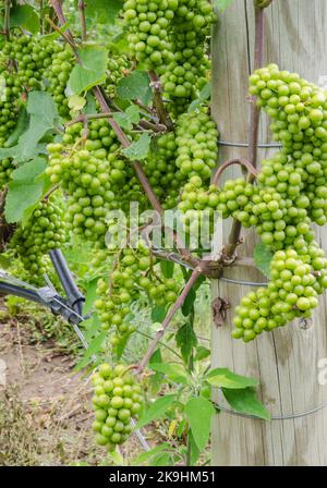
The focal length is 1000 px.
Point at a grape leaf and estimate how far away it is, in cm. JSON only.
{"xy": [24, 190], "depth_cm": 128.2}
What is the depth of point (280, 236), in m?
1.120
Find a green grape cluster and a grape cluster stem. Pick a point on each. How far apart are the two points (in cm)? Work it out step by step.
Green grape cluster: pixel (94, 178), depth: about 114.3 cm
Grape cluster stem: pixel (169, 318), depth: about 116.7 cm
Offset in the image plane: about 18.4 cm
Depth offset = 116.7 - 114.3 = 2.4 cm
Distance = sqrt(offset in the image plane^2 + depth offset^2) = sqrt(18.4^2 + 2.4^2) = 18.6 cm
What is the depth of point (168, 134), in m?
1.259
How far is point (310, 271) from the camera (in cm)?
110.3
